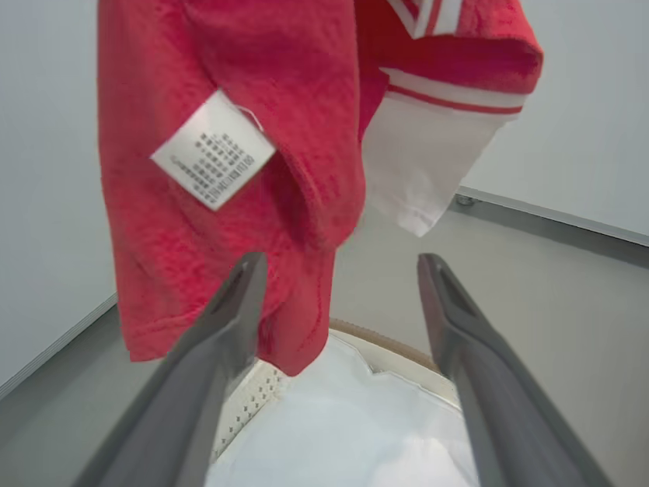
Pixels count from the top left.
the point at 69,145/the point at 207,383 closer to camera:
point at 207,383
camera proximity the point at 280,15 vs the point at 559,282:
point at 280,15
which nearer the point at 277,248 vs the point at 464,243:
point at 277,248
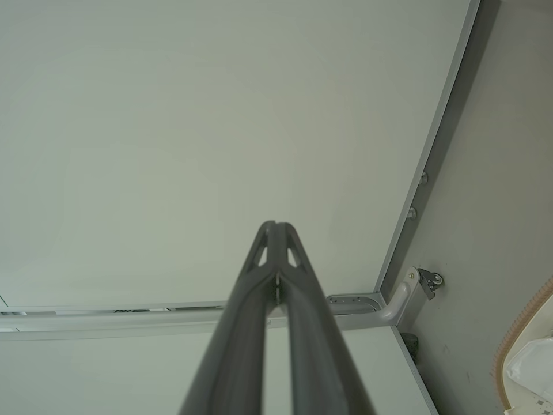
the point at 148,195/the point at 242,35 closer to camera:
point at 242,35
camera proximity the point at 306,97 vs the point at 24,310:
point at 306,97
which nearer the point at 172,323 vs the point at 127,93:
point at 127,93
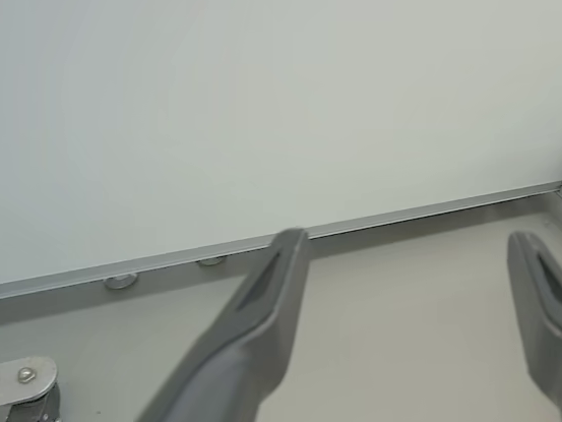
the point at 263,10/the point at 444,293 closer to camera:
point at 263,10
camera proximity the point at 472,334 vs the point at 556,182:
point at 472,334
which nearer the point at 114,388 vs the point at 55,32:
point at 55,32
